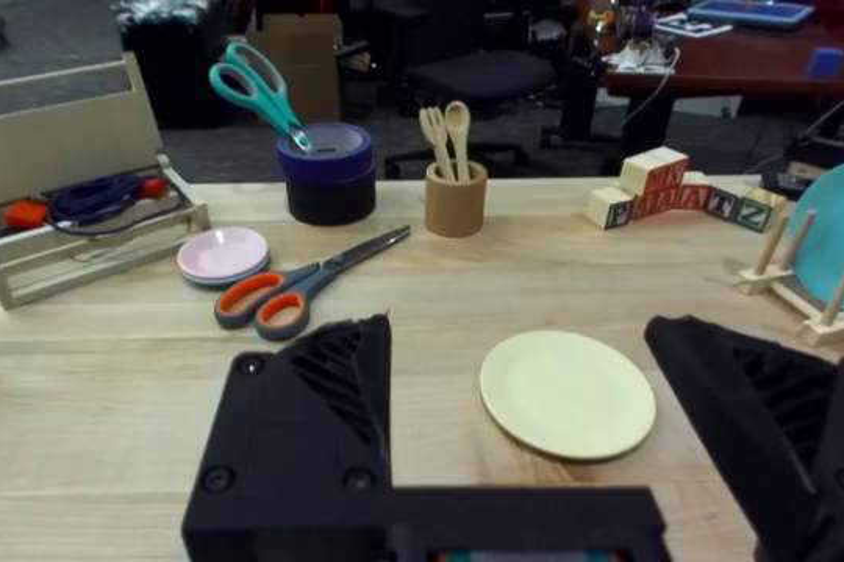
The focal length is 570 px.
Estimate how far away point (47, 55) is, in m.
4.363
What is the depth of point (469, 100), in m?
2.022
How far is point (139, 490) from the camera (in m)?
0.337
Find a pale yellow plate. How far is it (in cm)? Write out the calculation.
Position in the image: (568, 395)
Endpoints: (485, 359), (649, 432)
Size in pixels = √((649 − 485)² + (432 − 359)²) = 180 px
True size ≈ 11.5 cm
Distance = focal length × true size ÷ size in pixels = 570 × 11.5 ÷ 180 = 36.4 cm
